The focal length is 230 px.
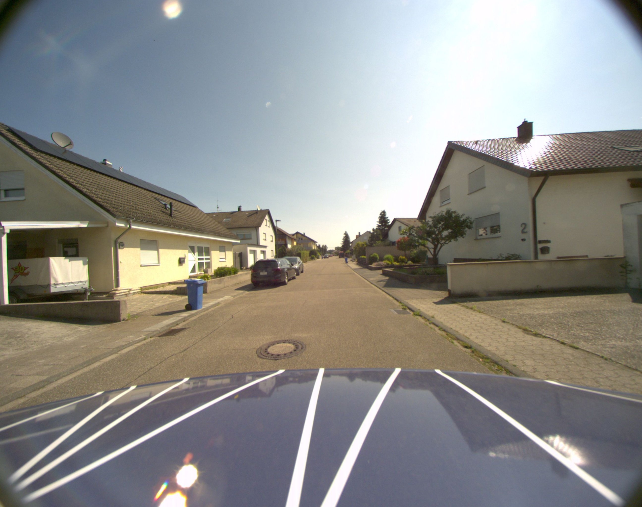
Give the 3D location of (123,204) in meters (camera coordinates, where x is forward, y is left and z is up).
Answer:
(10.53, 9.29, 2.43)

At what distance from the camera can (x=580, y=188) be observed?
9571 mm

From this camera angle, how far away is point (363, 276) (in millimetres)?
15944

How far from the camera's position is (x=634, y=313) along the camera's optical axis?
5.03 meters

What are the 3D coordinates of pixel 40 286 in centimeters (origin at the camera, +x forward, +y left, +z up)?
(740, 925, -100)

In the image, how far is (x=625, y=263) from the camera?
6597 mm

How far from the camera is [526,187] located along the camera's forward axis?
9.72 m

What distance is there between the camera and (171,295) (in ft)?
32.7

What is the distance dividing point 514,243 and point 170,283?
17637mm

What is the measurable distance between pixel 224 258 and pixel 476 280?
58.7ft

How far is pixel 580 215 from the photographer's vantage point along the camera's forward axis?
9.57 metres

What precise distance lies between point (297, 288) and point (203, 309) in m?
4.70

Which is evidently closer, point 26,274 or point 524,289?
point 524,289

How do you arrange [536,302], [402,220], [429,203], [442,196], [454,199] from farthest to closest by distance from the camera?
[402,220] → [429,203] → [442,196] → [454,199] → [536,302]

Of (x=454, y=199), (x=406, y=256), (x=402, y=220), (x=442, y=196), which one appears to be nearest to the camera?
(x=454, y=199)

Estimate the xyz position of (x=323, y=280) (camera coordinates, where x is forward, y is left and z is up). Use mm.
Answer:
(14015, -48, -1539)

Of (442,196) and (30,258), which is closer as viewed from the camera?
(30,258)

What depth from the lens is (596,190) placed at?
9.55 metres

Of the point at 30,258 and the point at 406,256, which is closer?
the point at 30,258

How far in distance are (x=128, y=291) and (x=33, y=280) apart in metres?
2.57

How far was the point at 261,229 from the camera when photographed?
3673cm

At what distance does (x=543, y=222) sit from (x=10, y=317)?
18212 mm

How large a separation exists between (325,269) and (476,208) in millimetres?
14077
